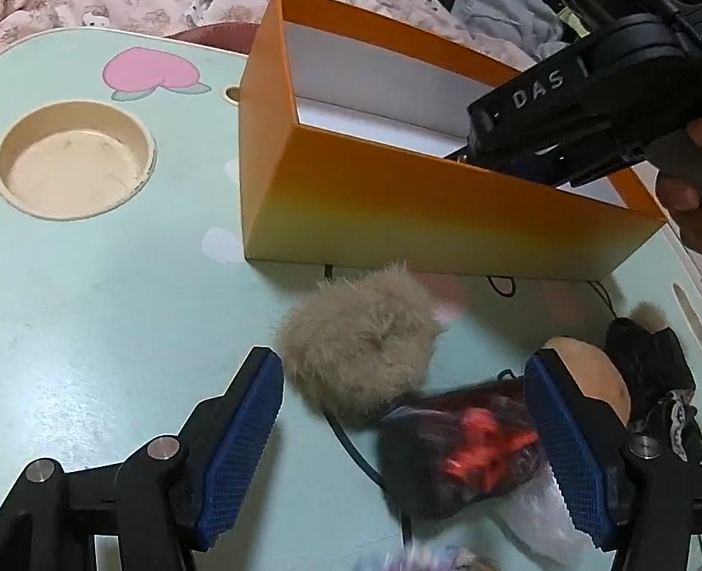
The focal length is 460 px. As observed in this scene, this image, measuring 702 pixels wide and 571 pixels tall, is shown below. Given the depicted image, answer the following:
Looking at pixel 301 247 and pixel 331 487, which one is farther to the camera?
pixel 301 247

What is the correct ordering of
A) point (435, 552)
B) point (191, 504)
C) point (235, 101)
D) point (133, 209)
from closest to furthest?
point (191, 504) → point (435, 552) → point (133, 209) → point (235, 101)

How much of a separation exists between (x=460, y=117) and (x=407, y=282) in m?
0.173

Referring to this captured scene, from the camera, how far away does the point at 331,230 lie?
0.176 metres

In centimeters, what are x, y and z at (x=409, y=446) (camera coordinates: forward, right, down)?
(13.8, 1.7, 5.2)

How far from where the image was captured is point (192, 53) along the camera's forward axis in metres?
0.249

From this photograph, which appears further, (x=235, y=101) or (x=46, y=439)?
(x=235, y=101)

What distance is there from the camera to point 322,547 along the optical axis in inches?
5.05

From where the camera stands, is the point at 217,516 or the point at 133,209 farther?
the point at 133,209

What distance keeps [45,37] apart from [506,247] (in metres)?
0.298

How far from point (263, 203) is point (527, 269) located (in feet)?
0.501

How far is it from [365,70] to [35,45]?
21.0cm

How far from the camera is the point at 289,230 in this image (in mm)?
173

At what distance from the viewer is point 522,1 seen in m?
1.047

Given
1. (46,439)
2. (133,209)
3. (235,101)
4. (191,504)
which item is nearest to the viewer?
(191,504)

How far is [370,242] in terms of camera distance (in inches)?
7.39

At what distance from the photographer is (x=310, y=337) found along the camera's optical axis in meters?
0.146

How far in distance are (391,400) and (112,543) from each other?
10.3 centimetres

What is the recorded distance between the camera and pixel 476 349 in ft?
0.666

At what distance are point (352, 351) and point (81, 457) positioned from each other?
3.73 inches

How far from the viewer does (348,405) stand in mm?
146

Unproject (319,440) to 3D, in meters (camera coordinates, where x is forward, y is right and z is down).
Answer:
(0.150, -0.012, 0.053)

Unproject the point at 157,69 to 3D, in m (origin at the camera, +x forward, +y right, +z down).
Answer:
(0.227, -0.117, -0.122)
